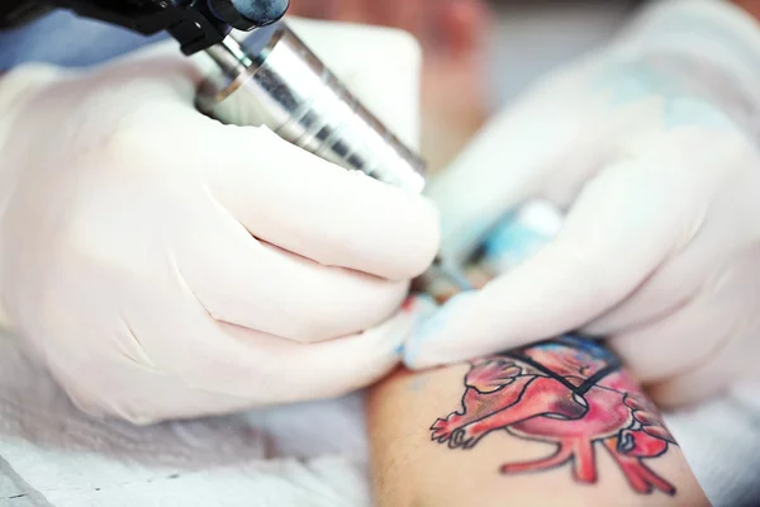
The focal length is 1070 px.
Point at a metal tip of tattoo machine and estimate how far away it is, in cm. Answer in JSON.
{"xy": [442, 282], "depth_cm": 28.7}
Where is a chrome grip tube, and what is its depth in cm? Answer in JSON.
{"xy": [304, 105], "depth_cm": 24.3}
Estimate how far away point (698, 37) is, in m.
0.35
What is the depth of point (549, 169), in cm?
29.9
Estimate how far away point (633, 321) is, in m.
0.28
